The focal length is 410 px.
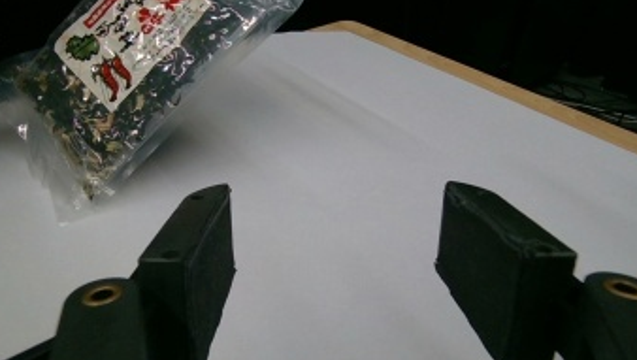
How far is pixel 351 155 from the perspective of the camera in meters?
0.376

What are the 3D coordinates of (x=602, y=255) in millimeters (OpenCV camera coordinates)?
(195, 52, 287)

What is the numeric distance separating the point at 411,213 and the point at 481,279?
23.7 cm

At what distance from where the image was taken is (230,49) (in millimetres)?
306

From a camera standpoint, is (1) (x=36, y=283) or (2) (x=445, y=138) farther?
(2) (x=445, y=138)

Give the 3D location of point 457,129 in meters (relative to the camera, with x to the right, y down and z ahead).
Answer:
(0.136, -0.050, 0.410)

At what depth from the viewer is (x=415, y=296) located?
0.259m

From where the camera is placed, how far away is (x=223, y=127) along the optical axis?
0.410 metres

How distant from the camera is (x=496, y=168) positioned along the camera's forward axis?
14.26 inches

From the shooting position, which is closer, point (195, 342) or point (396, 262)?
point (195, 342)

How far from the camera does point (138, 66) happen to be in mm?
322

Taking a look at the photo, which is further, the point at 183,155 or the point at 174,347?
the point at 183,155

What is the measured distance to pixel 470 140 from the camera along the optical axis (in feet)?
1.301

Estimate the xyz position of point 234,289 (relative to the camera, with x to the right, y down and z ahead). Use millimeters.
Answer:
(-54, 71, 262)

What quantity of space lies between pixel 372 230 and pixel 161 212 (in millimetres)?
164

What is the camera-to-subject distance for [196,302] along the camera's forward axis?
0.072 meters

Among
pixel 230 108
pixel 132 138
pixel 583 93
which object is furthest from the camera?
pixel 583 93

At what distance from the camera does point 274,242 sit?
0.294 metres

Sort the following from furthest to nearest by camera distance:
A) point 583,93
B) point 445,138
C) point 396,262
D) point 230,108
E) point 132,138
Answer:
point 583,93
point 230,108
point 445,138
point 132,138
point 396,262

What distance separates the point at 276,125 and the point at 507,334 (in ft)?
1.172

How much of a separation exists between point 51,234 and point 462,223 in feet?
1.022

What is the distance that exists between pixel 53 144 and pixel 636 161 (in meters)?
0.523

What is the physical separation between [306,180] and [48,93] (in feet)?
0.804
